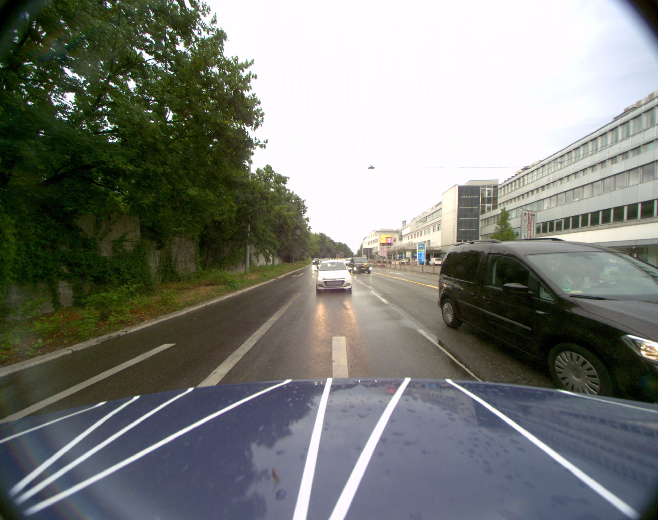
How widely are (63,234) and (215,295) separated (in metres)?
5.04

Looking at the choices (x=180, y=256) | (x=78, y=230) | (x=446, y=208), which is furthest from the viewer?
(x=446, y=208)

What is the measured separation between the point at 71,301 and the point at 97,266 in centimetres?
127

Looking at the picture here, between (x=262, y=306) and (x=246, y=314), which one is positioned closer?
(x=246, y=314)

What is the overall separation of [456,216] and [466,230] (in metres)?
3.79

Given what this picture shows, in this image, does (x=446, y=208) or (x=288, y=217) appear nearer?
(x=288, y=217)

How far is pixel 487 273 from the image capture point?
3688 millimetres

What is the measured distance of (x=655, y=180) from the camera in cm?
2096

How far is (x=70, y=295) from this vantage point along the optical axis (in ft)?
24.4

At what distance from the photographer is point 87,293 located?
7.77 m

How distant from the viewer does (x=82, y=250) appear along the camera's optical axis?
25.1ft

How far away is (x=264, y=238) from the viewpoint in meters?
24.7

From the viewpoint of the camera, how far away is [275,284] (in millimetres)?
15650

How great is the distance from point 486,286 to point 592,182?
3781 centimetres

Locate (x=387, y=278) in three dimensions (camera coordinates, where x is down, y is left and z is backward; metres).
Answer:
(1.21, -4.47, -18.16)

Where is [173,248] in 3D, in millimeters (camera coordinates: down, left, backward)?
(-798, 8716, -12835)

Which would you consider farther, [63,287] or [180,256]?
[180,256]

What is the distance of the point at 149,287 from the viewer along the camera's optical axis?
893cm

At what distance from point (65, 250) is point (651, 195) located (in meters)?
40.6

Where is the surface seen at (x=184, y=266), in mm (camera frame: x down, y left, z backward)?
(255, 8330, -13202)

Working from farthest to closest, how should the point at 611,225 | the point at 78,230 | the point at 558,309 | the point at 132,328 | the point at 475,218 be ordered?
the point at 475,218, the point at 611,225, the point at 78,230, the point at 132,328, the point at 558,309

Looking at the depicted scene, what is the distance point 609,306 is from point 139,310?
34.3ft

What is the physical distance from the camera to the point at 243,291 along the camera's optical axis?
12.0 meters
